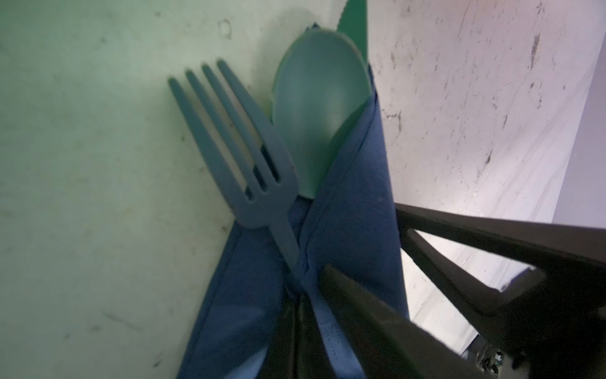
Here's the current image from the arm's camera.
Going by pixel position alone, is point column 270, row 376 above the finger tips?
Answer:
No.
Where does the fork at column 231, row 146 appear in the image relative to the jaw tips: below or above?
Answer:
In the image, the fork at column 231, row 146 is above the jaw tips.
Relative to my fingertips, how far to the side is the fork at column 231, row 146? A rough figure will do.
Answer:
Roughly 2 centimetres to the left for the fork at column 231, row 146.
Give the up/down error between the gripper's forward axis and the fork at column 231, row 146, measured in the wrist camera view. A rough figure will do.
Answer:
Should be 7 centimetres up.
